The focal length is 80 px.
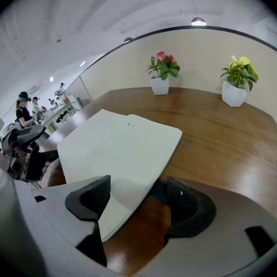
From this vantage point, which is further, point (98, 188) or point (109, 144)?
point (109, 144)

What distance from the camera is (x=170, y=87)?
33.7 cm

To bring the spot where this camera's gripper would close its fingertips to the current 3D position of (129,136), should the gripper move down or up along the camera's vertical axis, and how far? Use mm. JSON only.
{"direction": "up", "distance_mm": 55}

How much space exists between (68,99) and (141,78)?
1.34m

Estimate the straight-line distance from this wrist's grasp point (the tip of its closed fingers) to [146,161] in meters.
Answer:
0.03

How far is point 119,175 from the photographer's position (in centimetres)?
11.8

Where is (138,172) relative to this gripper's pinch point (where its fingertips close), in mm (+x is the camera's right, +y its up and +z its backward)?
(8, 1, -8)

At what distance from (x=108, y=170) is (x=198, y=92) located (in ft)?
1.29

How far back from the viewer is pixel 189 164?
11.1cm

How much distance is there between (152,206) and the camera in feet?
0.28

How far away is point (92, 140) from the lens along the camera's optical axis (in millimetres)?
189

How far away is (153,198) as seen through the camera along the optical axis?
93mm

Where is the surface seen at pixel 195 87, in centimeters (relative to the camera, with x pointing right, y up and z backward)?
(24.3, 21.8, -27.5)

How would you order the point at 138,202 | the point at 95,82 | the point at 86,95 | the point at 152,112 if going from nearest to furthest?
the point at 138,202, the point at 152,112, the point at 95,82, the point at 86,95

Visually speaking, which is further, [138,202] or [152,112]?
[152,112]

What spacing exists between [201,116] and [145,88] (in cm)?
32.4

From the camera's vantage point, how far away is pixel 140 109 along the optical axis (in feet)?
0.81

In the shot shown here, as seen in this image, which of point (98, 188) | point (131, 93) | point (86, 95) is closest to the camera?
point (98, 188)

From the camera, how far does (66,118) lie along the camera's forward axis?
0.88 metres

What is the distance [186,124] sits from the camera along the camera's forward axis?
0.538ft

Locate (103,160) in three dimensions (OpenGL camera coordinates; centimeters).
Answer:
(-6.4, -4.2, -14.1)

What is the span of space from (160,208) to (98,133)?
20.6cm

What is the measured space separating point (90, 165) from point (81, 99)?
4.959 ft

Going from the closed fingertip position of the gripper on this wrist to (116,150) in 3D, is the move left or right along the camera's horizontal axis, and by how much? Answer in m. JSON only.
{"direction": "left", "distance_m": 0.033}

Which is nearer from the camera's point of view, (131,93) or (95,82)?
(131,93)

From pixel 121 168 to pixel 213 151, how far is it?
155mm

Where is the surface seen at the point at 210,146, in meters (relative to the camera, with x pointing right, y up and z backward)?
(0.127, -0.014, -0.117)
